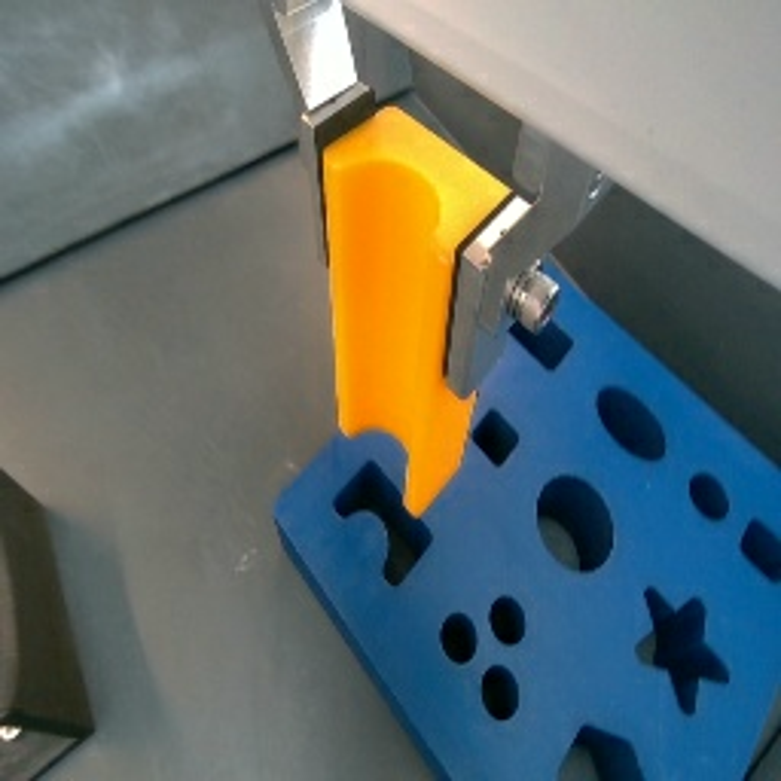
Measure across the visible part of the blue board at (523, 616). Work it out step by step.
Real size ≈ 24.0 cm
Edges: (395, 710), (751, 452)
Size in pixels = sqrt((751 - 395)^2 + (710 - 452)^2) = 440 px
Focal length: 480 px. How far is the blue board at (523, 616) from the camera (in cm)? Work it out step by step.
Depth = focal length * real size / size in pixels = 480 * 24.0 / 440 = 26.2 cm
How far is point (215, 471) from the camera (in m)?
0.33
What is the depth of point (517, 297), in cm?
11.3
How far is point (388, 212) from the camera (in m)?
0.14
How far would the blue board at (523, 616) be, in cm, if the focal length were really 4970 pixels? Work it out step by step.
Depth = focal length * real size / size in pixels = 4970 * 24.0 / 440 = 271.1 cm
